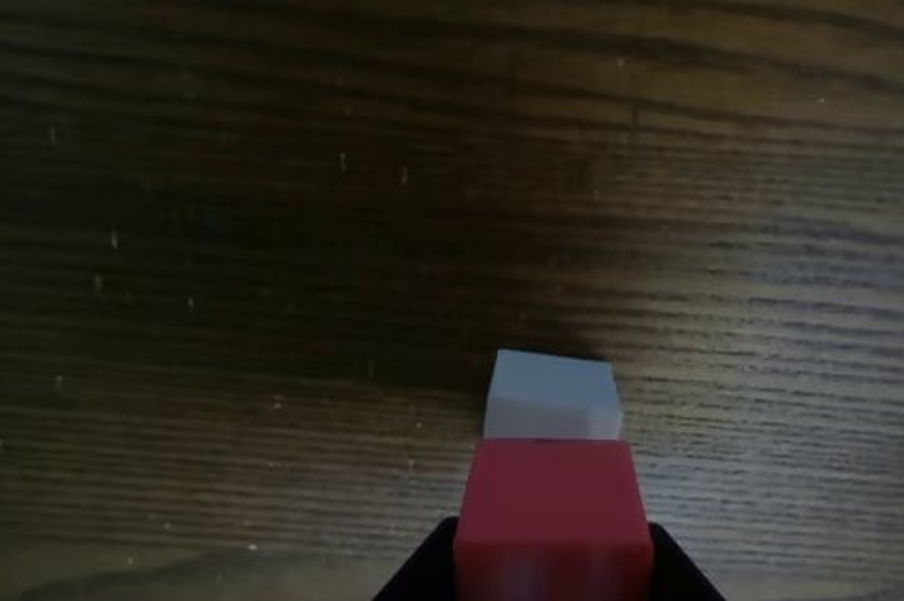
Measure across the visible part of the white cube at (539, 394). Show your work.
Actual size ≈ 2.7 cm
Opposite edges: (489, 394), (619, 396)
Size in the image = √((619 − 489)² + (396 − 394)²) = 130 px
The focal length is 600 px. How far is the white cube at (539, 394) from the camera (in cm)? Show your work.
Depth = focal length × actual size ÷ size in the image = 600 × 2.7 ÷ 130 = 12.5 cm
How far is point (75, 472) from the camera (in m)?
0.146
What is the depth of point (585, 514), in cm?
8.5
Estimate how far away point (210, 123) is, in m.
0.123
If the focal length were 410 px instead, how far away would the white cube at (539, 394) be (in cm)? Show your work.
Depth = focal length × actual size ÷ size in the image = 410 × 2.7 ÷ 130 = 8.5 cm
